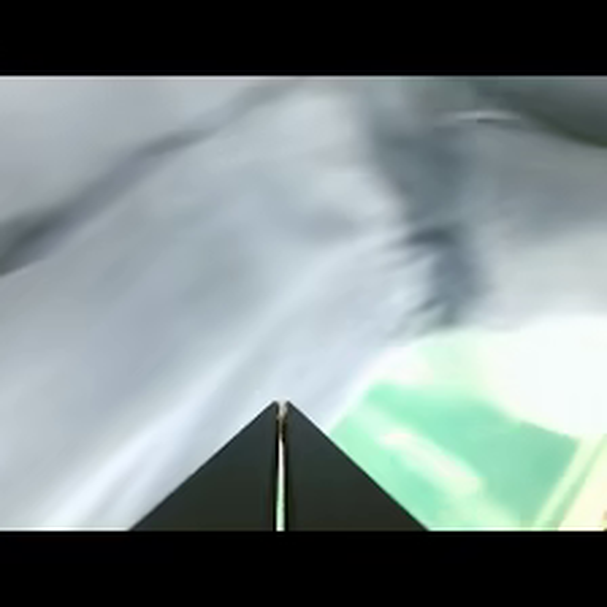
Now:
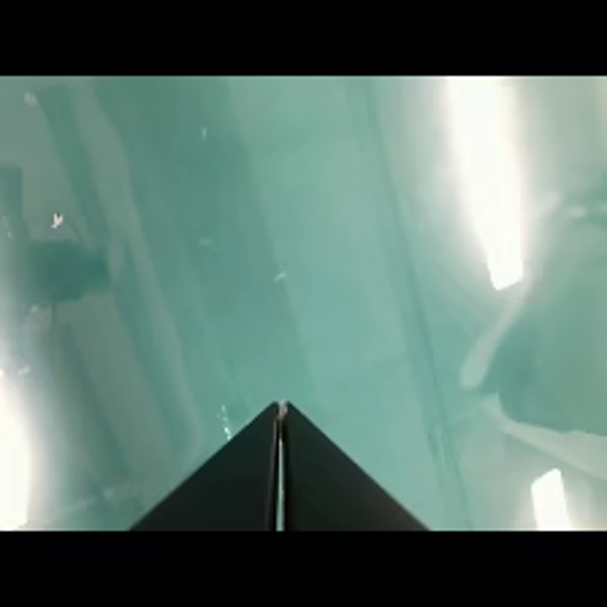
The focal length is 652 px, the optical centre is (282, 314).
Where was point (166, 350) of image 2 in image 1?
out of view
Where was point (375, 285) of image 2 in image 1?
out of view
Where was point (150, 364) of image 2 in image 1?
out of view
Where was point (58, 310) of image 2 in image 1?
out of view
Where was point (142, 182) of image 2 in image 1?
out of view
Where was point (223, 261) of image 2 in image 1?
out of view
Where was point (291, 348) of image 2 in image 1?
out of view
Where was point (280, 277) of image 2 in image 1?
out of view
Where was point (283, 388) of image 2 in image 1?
out of view
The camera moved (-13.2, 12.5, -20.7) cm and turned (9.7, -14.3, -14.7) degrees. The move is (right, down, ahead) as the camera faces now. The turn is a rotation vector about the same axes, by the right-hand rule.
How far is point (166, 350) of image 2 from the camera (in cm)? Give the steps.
In image 1: out of view, so can't triangulate
Estimated depth ≈ 39.2 cm
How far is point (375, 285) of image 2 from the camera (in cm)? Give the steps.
In image 1: out of view, so can't triangulate
Estimated depth ≈ 43.6 cm
